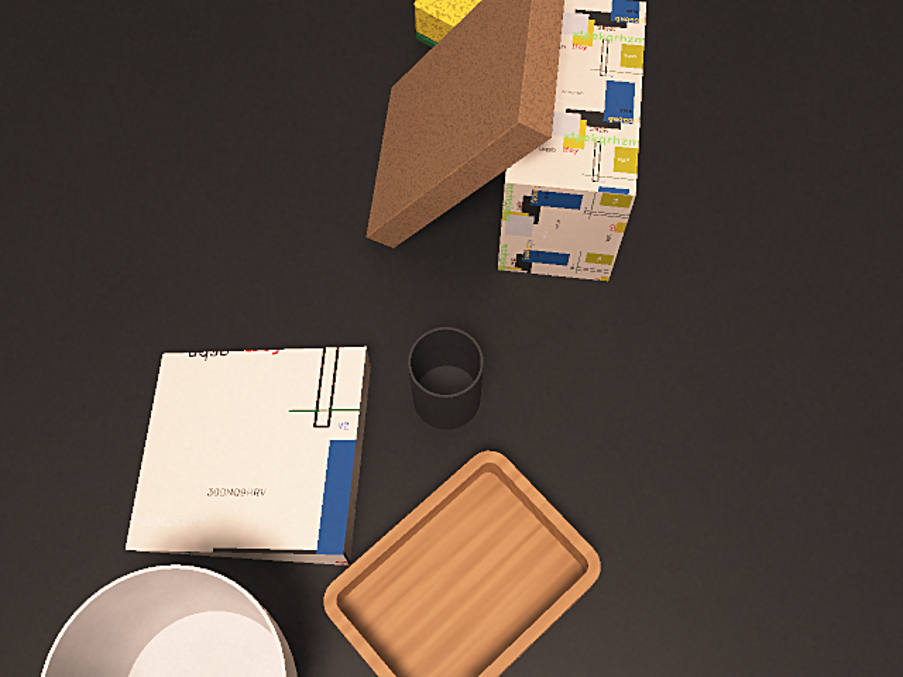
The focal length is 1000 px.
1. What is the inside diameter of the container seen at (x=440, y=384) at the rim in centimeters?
about 3.1 centimetres
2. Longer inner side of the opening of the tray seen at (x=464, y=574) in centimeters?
about 9.2 centimetres
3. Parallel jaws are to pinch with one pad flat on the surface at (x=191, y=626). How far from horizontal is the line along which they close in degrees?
about 90°
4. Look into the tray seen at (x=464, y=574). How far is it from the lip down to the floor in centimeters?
about 1.8 centimetres
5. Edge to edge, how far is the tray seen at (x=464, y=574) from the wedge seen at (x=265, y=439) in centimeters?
about 0.5 centimetres
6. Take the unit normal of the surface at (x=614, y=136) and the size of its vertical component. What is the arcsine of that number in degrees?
about 90°
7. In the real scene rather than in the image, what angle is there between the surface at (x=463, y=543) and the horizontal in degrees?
about 0°
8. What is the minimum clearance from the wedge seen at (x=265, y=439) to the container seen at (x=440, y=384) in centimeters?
about 2.2 centimetres
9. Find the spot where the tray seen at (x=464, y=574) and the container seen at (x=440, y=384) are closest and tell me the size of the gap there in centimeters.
about 2.1 centimetres
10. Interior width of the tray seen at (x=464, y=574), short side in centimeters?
about 6.4 centimetres
